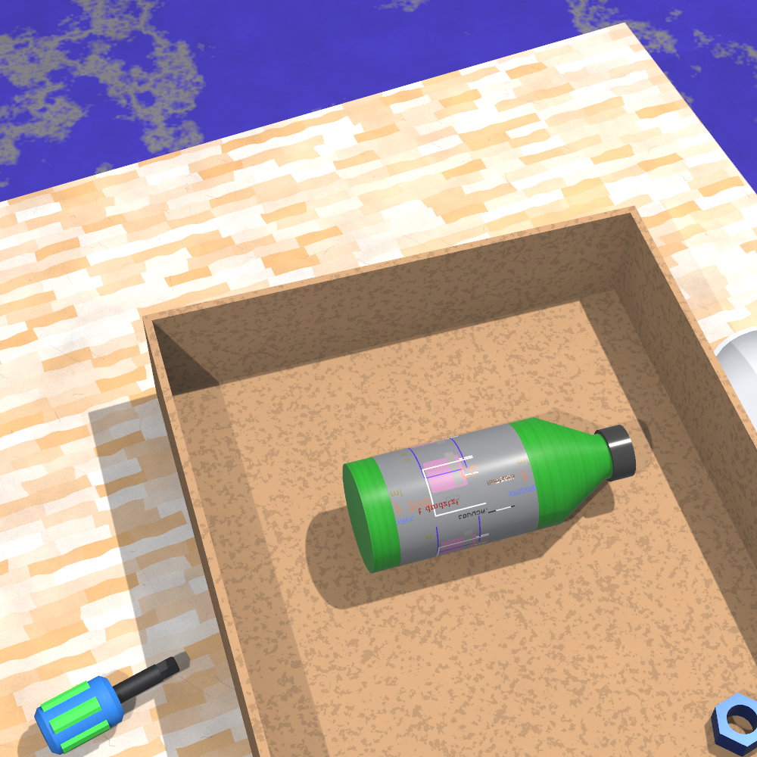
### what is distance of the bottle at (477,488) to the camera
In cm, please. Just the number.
82

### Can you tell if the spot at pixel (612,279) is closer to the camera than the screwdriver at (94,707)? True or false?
False

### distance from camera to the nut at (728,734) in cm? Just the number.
79

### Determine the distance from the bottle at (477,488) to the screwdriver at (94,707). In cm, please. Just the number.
23

